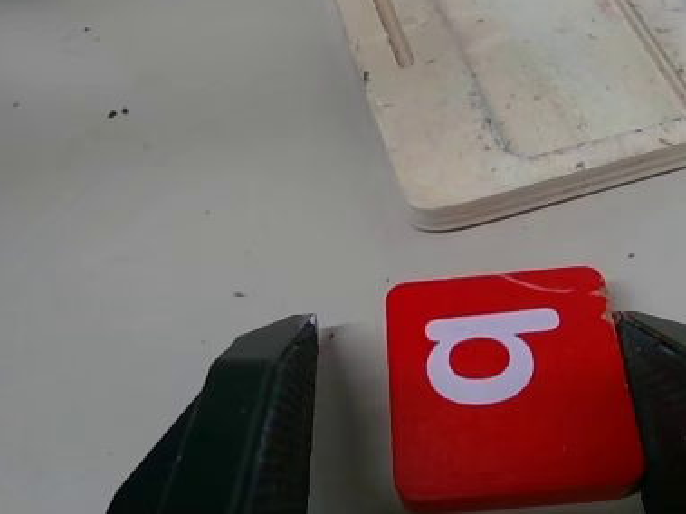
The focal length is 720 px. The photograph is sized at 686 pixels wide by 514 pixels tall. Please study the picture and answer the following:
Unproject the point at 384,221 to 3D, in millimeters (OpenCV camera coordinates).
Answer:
(7, -6, 121)

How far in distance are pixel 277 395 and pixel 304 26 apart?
95 mm

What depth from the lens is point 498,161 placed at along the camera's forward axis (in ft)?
0.378

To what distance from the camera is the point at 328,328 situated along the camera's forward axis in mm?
112

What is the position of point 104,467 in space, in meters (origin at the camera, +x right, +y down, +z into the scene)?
(-0.034, 0.031, 0.106)

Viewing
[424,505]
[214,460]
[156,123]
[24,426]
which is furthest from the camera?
[156,123]

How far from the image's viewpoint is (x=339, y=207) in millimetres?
124

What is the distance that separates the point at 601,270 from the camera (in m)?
0.108

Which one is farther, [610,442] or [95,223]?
[95,223]

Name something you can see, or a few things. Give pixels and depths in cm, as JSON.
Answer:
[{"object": "wooden tray", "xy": [524, 33], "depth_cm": 13.5}]

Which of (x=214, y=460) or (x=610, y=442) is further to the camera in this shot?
(x=610, y=442)

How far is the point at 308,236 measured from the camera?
122 millimetres

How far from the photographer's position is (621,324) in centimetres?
9.9

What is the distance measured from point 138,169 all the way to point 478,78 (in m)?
0.065

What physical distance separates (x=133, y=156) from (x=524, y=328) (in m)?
0.080

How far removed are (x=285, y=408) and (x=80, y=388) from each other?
0.153 feet

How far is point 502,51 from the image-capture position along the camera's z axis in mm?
134

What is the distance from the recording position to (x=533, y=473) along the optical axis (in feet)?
0.289
